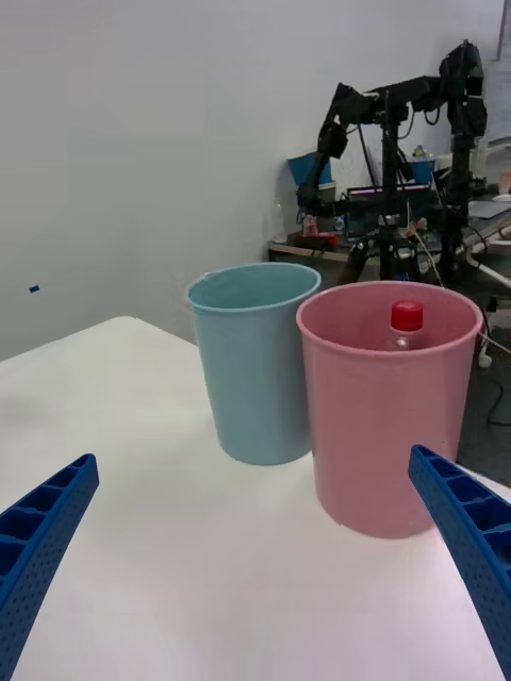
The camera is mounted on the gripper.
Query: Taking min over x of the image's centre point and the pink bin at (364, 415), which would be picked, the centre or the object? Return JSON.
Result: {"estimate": "the centre"}
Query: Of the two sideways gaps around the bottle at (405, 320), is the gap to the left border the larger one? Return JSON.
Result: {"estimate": "yes"}
